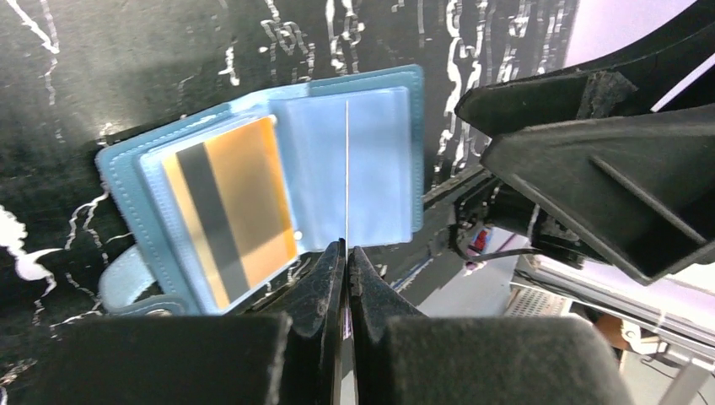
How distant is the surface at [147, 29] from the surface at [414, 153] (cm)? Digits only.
12.8
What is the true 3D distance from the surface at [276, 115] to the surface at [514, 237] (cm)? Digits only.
48.4
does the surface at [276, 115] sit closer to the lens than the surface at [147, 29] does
No
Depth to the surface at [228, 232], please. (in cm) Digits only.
17.5
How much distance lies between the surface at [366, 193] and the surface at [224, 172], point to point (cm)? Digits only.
7.6
